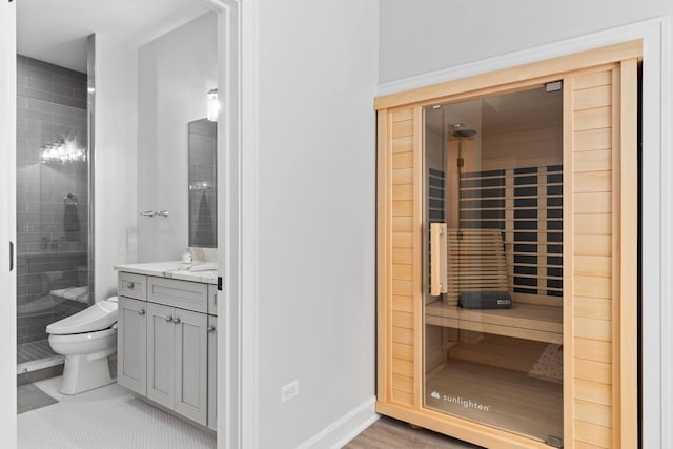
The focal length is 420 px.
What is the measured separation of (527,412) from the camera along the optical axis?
210 centimetres

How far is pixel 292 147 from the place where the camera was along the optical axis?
202 centimetres

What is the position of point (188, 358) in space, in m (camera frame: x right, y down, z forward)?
(-0.80, 0.72, 2.27)

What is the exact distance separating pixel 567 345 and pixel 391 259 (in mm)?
1005

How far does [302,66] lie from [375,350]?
1696 mm

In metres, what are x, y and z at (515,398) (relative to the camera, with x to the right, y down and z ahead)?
(0.91, 0.88, 2.14)

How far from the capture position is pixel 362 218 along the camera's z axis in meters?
2.50

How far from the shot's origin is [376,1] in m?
2.64

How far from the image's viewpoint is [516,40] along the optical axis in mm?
2125

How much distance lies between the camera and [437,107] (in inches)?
93.1

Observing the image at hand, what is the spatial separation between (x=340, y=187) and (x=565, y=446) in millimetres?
1653

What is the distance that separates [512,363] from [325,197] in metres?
1.28

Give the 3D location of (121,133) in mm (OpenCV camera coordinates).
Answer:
(-1857, -790, 3637)

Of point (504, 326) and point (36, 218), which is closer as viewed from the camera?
point (504, 326)

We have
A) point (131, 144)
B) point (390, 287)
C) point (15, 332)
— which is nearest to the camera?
point (15, 332)

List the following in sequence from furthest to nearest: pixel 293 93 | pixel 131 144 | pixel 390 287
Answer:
pixel 131 144
pixel 390 287
pixel 293 93

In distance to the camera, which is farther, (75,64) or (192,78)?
(75,64)

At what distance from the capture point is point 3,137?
1.16 m

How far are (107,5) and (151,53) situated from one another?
523 mm

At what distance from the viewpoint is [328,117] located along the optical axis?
88.7 inches

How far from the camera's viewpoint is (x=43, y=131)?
3641 millimetres

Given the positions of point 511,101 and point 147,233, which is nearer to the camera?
point 511,101

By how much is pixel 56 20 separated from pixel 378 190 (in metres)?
2.94
